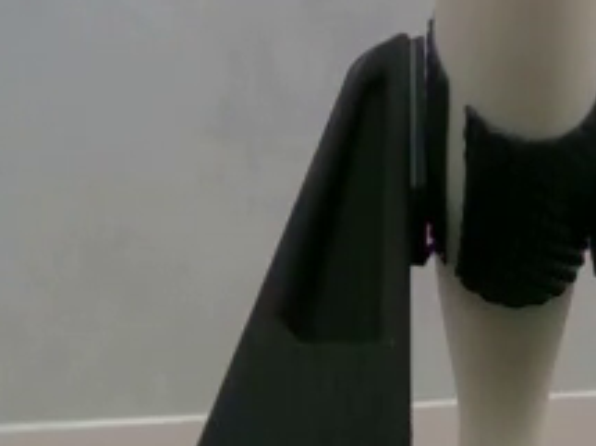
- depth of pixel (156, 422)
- 27.9 in
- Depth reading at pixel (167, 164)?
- 25.1 in
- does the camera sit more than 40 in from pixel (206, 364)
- No
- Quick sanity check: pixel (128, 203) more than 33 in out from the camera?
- No
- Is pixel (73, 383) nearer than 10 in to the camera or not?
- No
